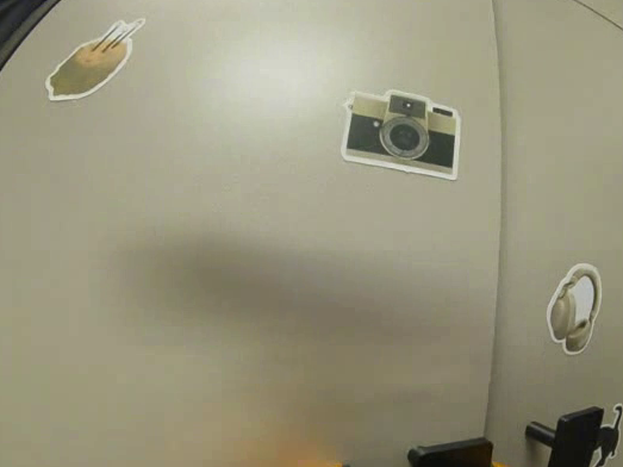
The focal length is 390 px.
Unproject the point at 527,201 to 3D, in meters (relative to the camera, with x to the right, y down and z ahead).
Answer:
(0.096, -0.020, 0.153)

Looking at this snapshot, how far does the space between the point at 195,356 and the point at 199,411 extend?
0.022 meters

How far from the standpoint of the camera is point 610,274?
16.1 centimetres

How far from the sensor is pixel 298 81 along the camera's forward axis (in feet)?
0.448

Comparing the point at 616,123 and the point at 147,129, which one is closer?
the point at 147,129

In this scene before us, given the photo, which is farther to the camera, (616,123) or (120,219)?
(616,123)

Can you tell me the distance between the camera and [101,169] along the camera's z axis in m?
0.121

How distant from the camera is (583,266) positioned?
6.18 inches

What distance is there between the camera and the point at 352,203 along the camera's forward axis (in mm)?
134

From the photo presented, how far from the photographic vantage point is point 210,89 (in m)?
0.131

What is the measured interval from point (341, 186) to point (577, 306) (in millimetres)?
136

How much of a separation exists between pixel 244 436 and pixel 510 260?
13.5 centimetres

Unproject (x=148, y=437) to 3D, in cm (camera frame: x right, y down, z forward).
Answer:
(-6.5, 7.7, 11.1)

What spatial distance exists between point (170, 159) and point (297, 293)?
69mm

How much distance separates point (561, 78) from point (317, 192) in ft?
0.549

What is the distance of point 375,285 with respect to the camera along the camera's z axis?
13.1cm

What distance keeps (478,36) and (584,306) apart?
0.170 metres

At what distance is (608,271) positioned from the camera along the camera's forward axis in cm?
16.1

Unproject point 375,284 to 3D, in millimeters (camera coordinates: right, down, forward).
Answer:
(22, 20, 131)

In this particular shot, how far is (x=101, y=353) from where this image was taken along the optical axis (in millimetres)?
113

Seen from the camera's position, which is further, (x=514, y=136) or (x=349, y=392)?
(x=514, y=136)
